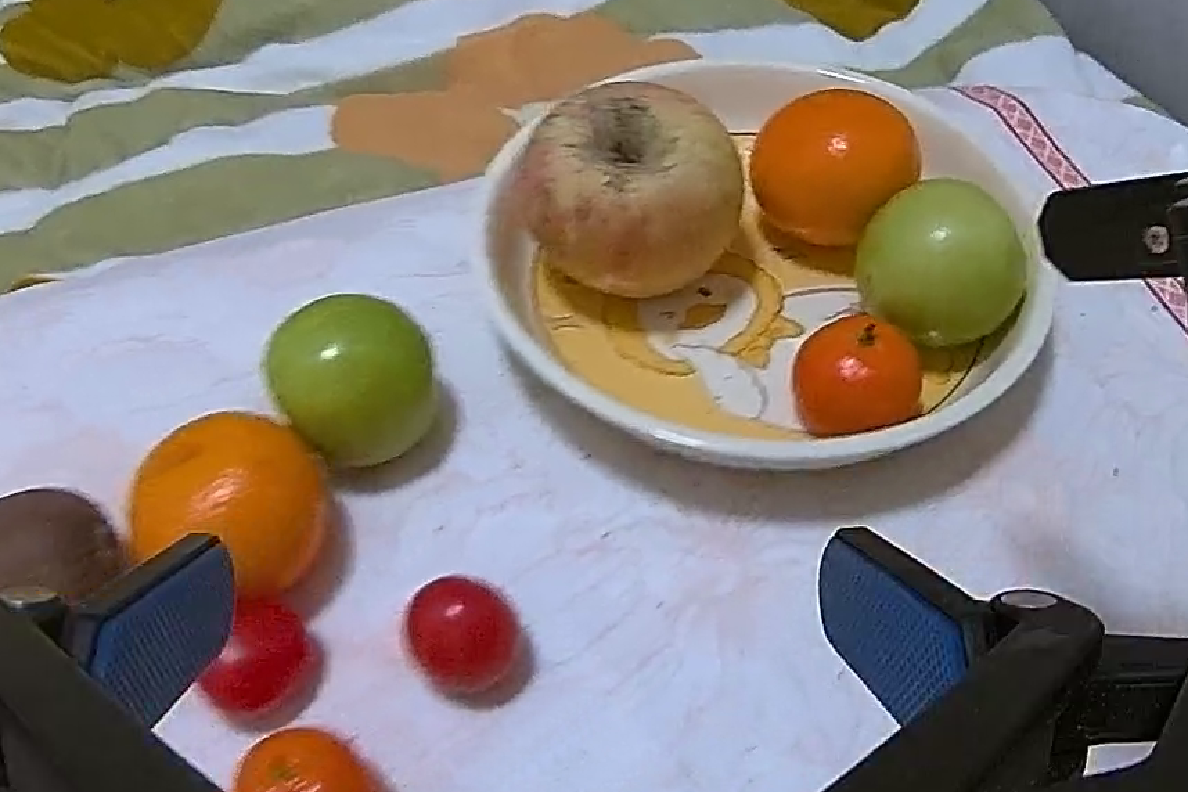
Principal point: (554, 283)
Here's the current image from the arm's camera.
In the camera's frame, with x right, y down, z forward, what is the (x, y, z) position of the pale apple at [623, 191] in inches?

(1.2, -1.4, 12.2)

